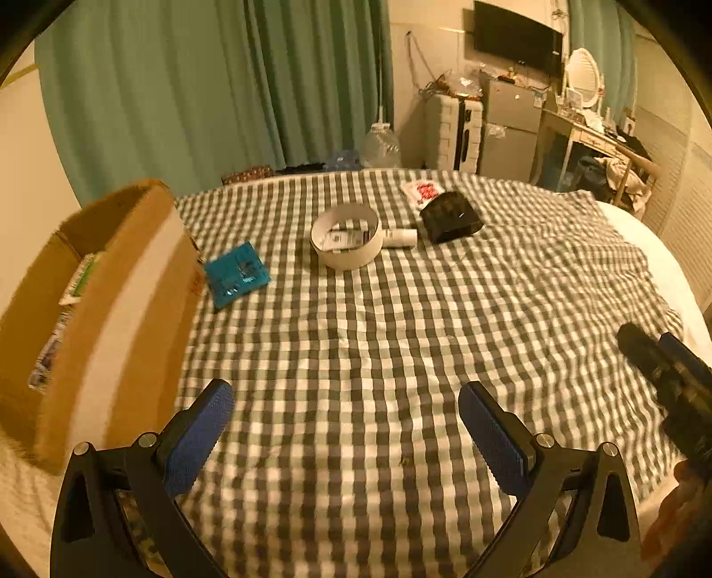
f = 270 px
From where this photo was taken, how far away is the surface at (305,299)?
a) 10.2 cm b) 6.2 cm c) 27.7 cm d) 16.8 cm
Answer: c
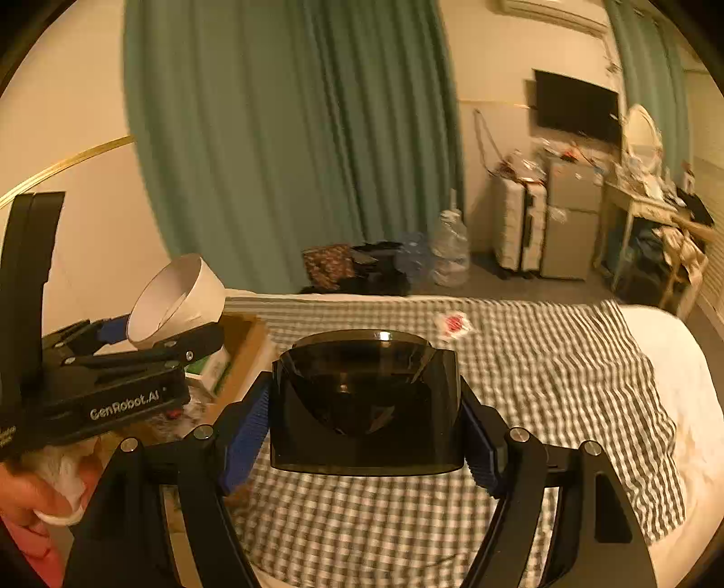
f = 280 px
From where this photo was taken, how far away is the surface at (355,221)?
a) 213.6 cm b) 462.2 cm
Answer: a
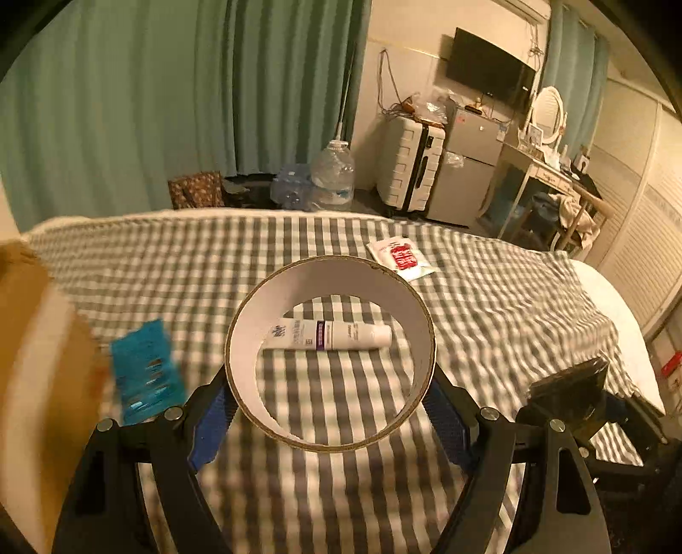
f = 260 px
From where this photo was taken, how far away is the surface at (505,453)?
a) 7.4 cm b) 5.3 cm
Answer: b
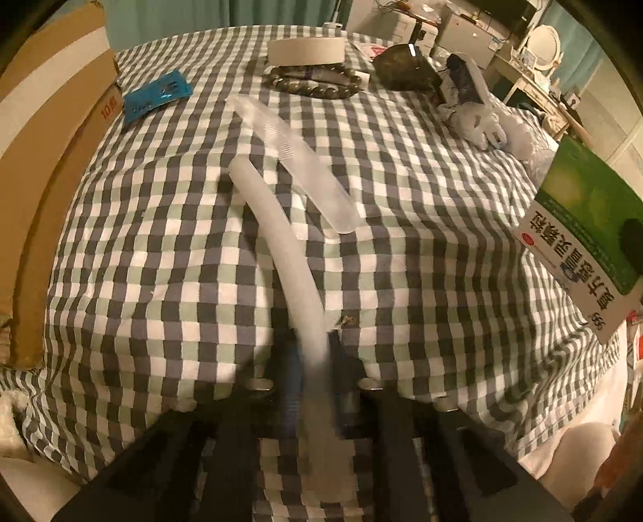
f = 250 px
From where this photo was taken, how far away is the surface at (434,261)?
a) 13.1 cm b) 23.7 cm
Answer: a
